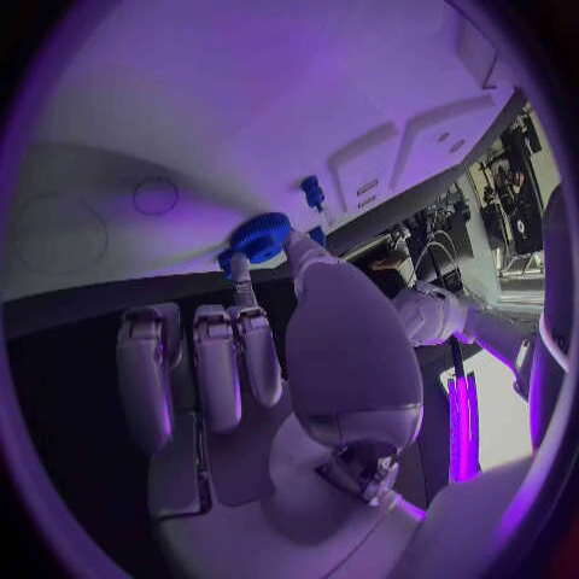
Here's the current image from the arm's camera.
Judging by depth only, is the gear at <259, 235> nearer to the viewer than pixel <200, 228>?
nope
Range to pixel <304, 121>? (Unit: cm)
around 6.3cm
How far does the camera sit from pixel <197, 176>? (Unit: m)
around 0.069m
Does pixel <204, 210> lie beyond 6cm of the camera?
yep
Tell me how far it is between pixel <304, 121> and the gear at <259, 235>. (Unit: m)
around 0.090m
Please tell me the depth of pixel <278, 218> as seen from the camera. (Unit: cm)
around 13.9cm
